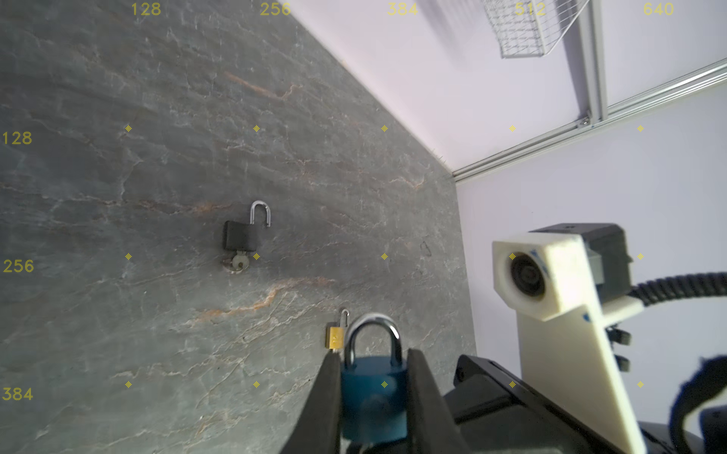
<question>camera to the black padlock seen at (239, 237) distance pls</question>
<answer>Approximately 0.272 m</answer>
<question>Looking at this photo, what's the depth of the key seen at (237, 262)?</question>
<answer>Approximately 0.270 m</answer>
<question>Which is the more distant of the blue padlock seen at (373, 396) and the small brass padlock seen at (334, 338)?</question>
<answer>The small brass padlock</answer>
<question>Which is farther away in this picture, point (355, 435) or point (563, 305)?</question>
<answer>Point (563, 305)</answer>
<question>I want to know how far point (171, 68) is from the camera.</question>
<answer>Approximately 0.272 m</answer>
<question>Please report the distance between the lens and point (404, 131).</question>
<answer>Approximately 0.662 m</answer>
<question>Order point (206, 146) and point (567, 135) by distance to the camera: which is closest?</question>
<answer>Point (206, 146)</answer>
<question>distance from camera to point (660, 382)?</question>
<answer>Approximately 0.501 m</answer>
